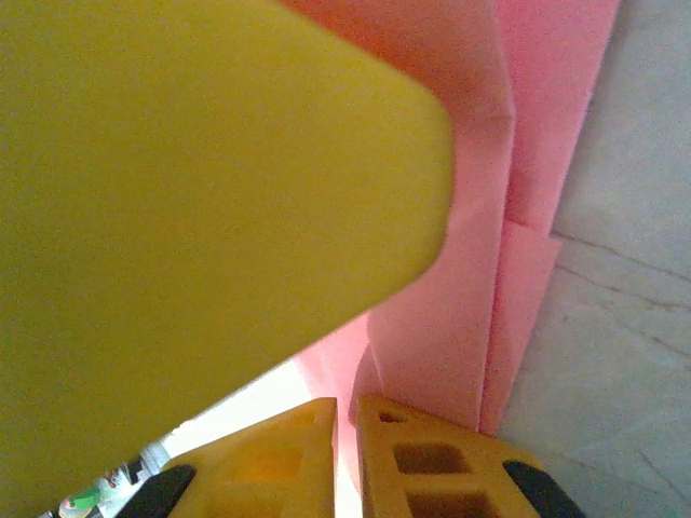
To aim the arm at the pink paper sheet seen at (423, 348), jog it 1.3 cm right and 2.7 cm up.
The camera is separated from the pink paper sheet seen at (423, 348) by 7.3 cm.
